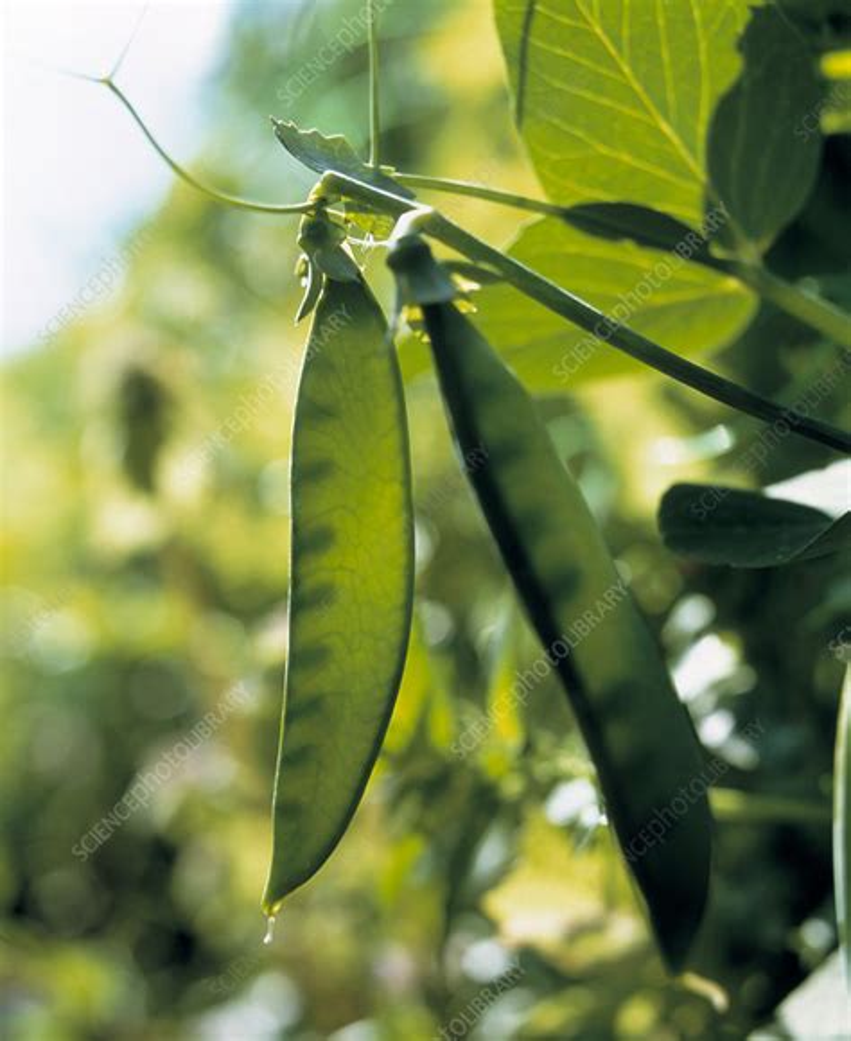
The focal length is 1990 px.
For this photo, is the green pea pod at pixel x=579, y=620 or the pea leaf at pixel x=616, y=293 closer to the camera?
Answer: the green pea pod
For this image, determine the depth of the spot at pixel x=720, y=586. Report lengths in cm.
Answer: 33.2 cm
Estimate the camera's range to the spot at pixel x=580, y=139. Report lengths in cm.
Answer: 25.0 cm
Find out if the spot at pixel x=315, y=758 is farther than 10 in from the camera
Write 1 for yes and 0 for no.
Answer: 0
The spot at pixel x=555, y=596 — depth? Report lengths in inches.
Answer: 8.1 in
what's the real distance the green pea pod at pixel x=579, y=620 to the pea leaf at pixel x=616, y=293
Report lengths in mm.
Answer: 72 mm
